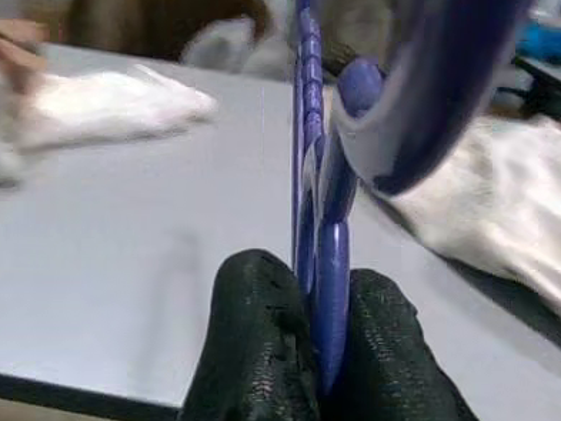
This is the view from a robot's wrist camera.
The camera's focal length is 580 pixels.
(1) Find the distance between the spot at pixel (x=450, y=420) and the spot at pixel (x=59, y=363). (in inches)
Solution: 10.0in
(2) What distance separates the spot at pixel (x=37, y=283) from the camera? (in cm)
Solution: 32.9cm
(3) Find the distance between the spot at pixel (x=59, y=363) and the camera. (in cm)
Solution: 27.4cm
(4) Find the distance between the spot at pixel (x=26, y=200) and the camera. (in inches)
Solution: 16.2in
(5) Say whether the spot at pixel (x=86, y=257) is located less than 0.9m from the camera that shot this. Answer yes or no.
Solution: yes
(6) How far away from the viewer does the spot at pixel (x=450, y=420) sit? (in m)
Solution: 0.061m
